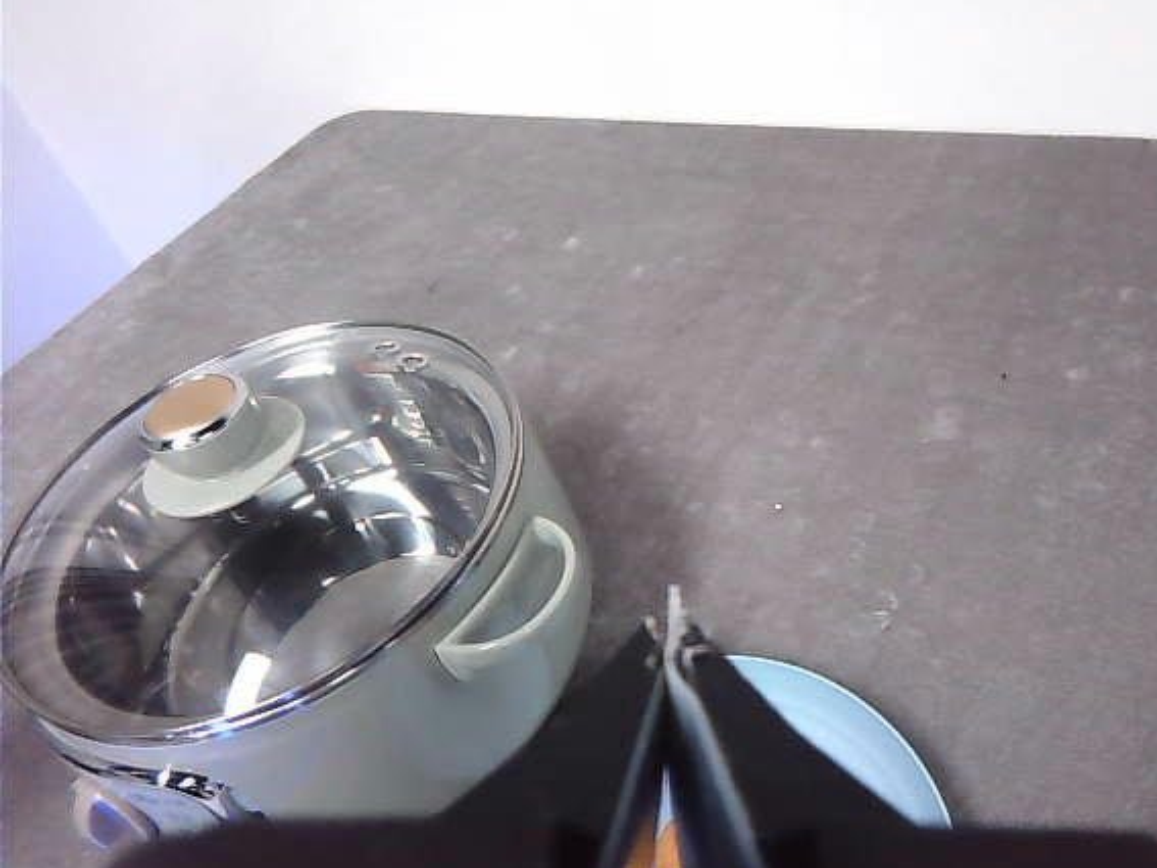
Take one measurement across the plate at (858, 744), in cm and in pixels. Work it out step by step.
Real size ≈ 10.6 cm
Edge pixels: (754, 656), (947, 809)
Apparent size = √((947 - 754)² + (809 - 656)²) = 246 px
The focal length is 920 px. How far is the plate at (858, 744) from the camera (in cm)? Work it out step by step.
Depth = focal length · real size / apparent size = 920 · 10.6 / 246 = 39.6 cm
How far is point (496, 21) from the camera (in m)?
0.887
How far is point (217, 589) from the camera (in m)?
0.494
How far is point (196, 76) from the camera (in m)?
1.130
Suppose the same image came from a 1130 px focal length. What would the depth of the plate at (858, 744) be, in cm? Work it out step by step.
Depth = focal length · real size / apparent size = 1130 · 10.6 / 246 = 48.7 cm
